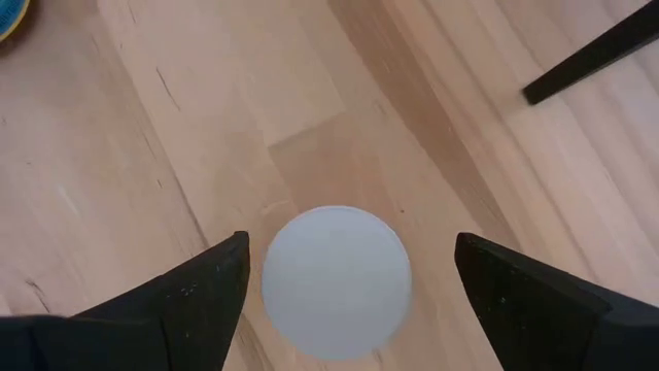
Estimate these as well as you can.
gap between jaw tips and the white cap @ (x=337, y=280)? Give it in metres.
0.014

